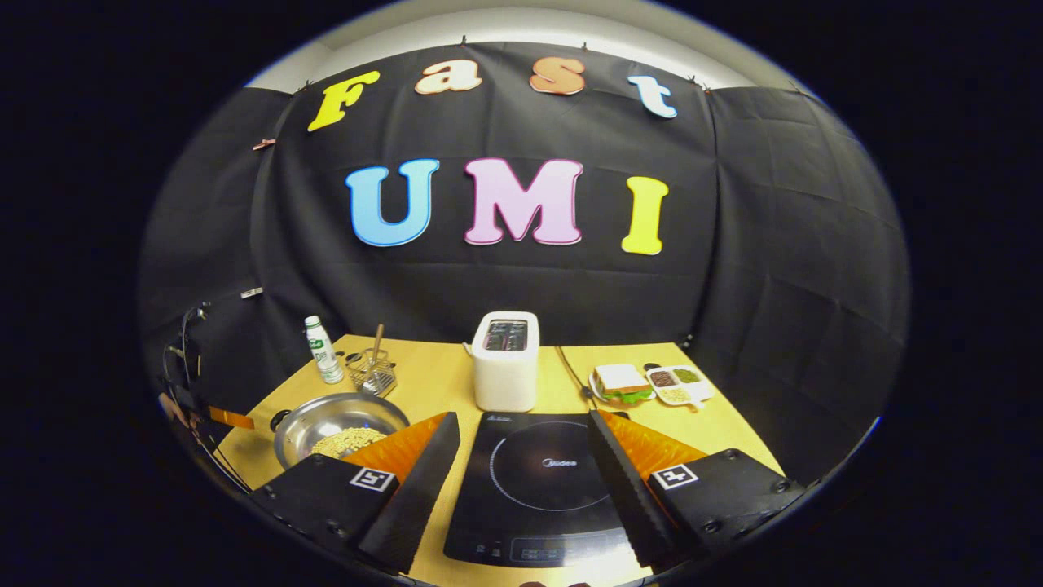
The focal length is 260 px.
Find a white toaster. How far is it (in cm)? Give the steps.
Pixel: (505, 359)
Edges: (473, 361), (538, 361)
Size in the image = 538 - 473 = 65 px
True size ≈ 11.6 cm
Depth = focal length · true size / size in the image = 260 · 11.6 / 65 = 46.4 cm
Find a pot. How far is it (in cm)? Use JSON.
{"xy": [325, 412], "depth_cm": 36.5}
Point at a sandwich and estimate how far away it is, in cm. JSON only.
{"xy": [620, 381], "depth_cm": 52.3}
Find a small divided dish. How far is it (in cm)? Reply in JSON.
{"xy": [678, 384], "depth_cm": 51.9}
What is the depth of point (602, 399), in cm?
51.7
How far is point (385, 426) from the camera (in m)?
0.388
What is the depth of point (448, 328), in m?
0.895
